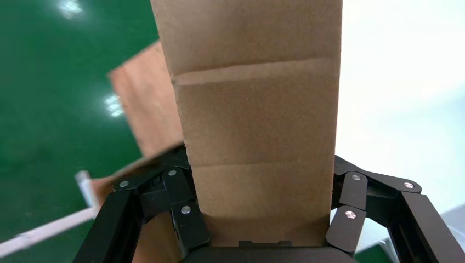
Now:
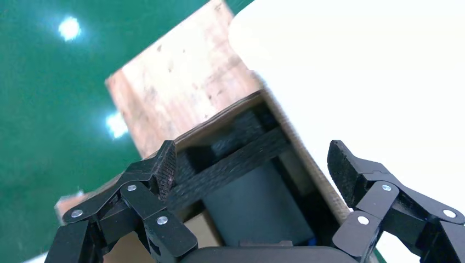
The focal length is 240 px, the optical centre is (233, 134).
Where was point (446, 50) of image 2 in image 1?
[349, 98]
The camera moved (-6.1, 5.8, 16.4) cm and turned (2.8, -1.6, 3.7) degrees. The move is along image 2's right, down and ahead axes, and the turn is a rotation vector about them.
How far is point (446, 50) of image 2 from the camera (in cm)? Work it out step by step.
In image 1: (349, 98)
Lens distortion: small
With the camera's turn undone = (349, 98) rotated by (-2.8, 1.6, -3.7) degrees = (354, 102)
Disparity in x = 354 - 446 = -92 px
Pixels from centre = 354 - 233 = 121 px
Depth = (focal length * move right - pixels from centre * move ahead) / disparity = (240 * (-6.1) - 121 * 16.4) / (-92) = (-1464 - 1984.4) / (-92) = -3448.4 / (-92) = 37.5 cm
